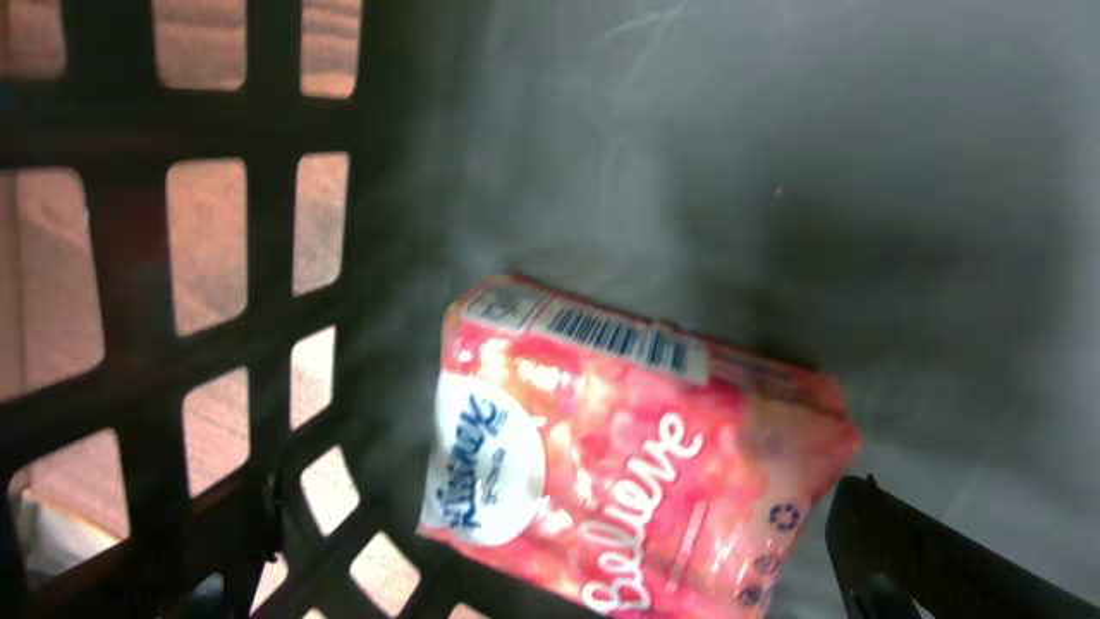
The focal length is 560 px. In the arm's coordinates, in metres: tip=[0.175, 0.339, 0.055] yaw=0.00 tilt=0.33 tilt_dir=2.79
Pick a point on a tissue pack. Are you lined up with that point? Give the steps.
Tissue pack: pixel (636, 456)
Where the gripper would land: (557, 484)
Error right in the image ~ 0.014 m
Error up in the image ~ 0.008 m
Image right, in the arm's axes = (cos(yaw), sin(yaw)) = (cos(0.00), sin(0.00)) = (1.000, 0.000)
Image up, in the arm's axes = (-sin(yaw), cos(yaw)) = (0.000, 1.000)
Move = error right * image right + error up * image up = 0.014 * (1.000, 0.000) + 0.008 * (0.000, 1.000) = (0.014, 0.008) m
Target = tip + move = (0.175, 0.339) + (0.014, 0.008) = (0.189, 0.347) m
Length of the move = sqrt(0.014**2 + 0.008**2) = 0.016 m
Lined up (within 0.02 m)? 0.016 < 0.02, so yes
